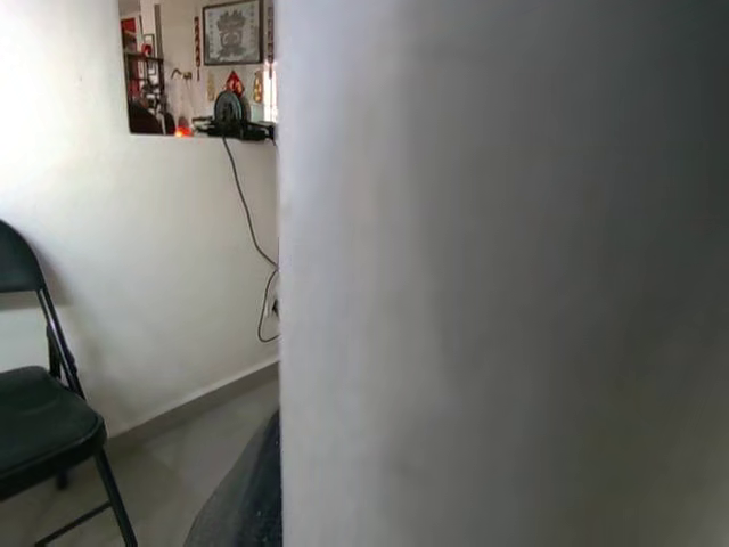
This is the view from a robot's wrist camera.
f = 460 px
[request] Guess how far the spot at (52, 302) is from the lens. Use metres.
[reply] about 1.023m
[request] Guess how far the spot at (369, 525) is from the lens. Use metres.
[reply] about 0.056m
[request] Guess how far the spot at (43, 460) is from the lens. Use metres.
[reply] about 0.812m
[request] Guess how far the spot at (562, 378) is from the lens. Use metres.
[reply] about 0.051m
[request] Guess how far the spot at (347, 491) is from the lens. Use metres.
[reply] about 0.056m
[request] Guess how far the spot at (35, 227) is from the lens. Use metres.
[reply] about 0.953m
